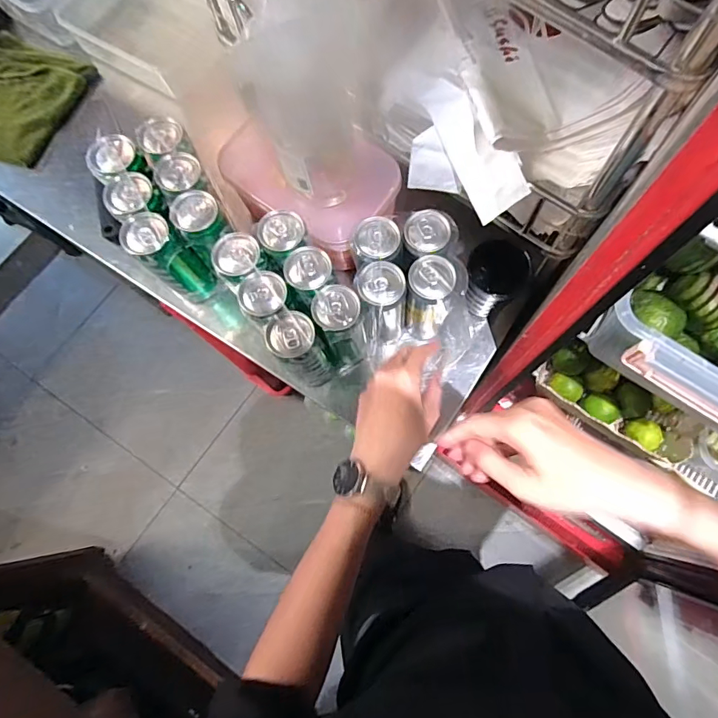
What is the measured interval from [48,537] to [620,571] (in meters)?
1.584

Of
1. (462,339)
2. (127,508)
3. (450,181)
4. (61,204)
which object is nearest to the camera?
(450,181)

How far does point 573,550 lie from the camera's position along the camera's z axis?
1.195m

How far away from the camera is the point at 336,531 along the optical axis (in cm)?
37.3

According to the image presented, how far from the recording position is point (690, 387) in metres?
0.424

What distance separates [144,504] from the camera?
140.0cm

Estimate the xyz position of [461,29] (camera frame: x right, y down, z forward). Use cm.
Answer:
(12.1, -37.9, 52.3)

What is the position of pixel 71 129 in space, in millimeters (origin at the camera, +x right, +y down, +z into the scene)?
(-435, -353, 762)

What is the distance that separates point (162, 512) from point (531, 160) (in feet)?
4.432

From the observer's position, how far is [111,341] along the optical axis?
1.519 meters

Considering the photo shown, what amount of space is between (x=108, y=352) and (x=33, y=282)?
34.4 centimetres

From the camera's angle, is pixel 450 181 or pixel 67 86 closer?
pixel 450 181

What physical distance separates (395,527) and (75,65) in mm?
1225

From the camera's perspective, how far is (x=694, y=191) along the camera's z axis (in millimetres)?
243

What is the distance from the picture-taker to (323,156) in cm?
57.5

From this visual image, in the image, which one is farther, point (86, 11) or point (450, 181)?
point (86, 11)

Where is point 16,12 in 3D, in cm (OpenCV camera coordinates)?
(-53.7, -54.9, 79.8)

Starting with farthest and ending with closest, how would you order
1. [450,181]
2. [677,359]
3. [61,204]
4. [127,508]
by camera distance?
1. [127,508]
2. [61,204]
3. [450,181]
4. [677,359]

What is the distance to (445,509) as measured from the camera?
4.279 feet

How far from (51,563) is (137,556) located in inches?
8.39

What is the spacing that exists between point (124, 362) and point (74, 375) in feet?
0.491

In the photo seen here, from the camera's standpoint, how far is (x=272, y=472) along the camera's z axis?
1.503m

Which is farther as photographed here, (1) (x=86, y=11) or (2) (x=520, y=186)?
(1) (x=86, y=11)
